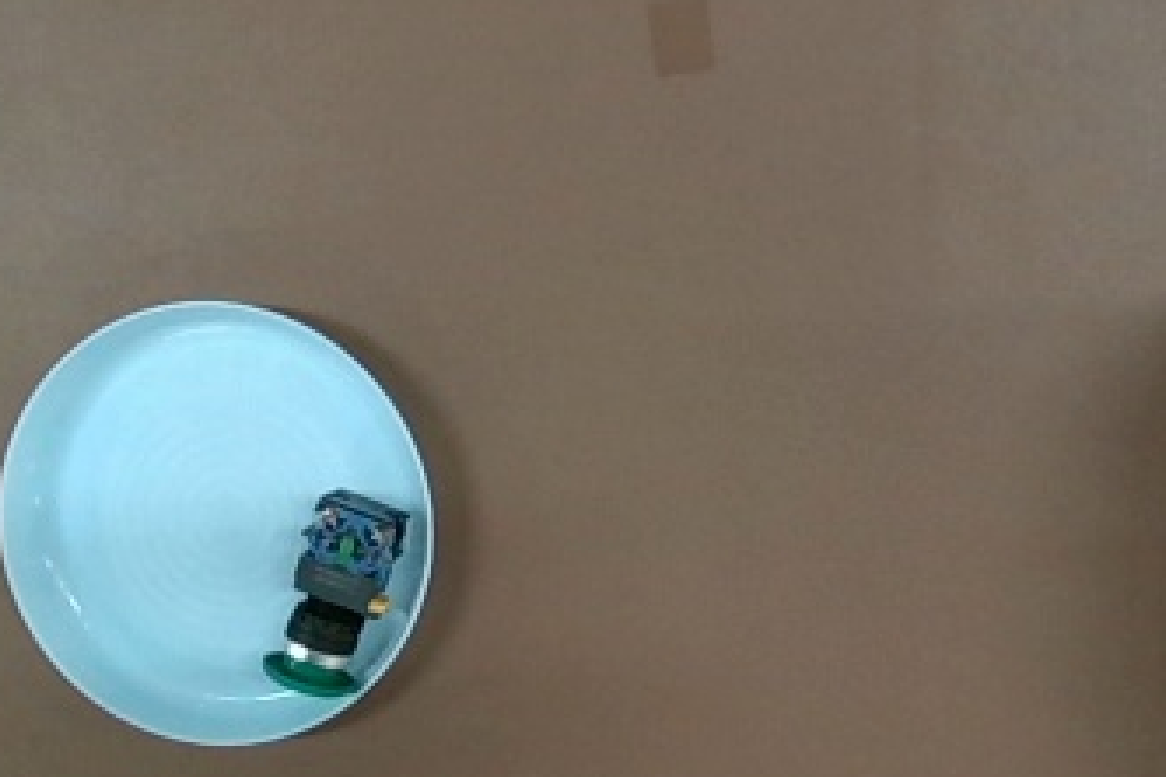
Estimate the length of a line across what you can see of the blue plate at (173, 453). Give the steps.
Physical size ≈ 18.3 cm
Edge pixels: (57, 365), (372, 680)
Size in the image = √((372 − 57)² + (680 − 365)²) = 445 px
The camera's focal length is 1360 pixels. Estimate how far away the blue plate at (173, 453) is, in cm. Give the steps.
Distance = focal length × physical size / size in the image = 1360 × 18.3 / 445 = 55.9 cm
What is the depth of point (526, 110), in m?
0.54
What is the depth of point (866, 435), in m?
0.54
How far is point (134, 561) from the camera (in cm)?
57.4
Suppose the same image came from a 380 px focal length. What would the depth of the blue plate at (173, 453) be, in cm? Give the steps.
Distance = focal length × physical size / size in the image = 380 × 18.3 / 445 = 15.6 cm
